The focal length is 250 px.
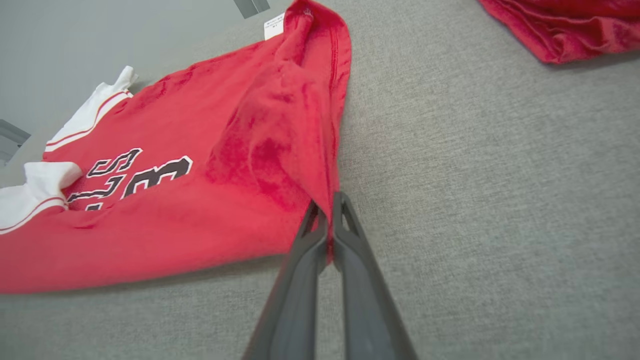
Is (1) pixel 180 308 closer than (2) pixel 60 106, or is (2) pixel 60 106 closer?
(1) pixel 180 308

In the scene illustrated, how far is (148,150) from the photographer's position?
0.23 metres

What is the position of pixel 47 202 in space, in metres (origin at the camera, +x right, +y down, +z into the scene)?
(-0.249, 0.022, 0.213)

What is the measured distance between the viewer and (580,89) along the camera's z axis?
0.14 m

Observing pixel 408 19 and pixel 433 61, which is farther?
pixel 408 19

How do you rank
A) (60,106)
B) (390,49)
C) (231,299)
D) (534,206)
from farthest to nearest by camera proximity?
(60,106)
(390,49)
(231,299)
(534,206)

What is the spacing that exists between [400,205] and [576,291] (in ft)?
0.28

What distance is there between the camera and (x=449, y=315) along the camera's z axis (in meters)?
0.12

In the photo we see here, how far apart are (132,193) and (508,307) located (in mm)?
266

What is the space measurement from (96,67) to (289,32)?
81.4 centimetres

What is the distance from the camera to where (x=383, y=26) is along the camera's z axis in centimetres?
21.9

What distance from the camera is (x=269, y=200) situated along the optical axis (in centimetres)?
15.5

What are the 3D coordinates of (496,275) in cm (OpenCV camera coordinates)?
(8.3, 4.6, 11.5)

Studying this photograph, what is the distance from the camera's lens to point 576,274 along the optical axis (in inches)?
4.12

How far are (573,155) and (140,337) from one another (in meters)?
0.28

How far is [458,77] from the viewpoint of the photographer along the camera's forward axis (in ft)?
0.55

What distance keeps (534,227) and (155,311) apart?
23.2 cm

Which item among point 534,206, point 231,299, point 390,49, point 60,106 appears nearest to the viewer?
point 534,206

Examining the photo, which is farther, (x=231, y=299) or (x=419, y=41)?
(x=419, y=41)

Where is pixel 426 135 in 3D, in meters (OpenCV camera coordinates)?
(0.067, -0.027, 0.155)

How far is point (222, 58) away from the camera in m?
0.25

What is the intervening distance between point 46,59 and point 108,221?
2.835 ft

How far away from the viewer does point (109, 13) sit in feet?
1.92
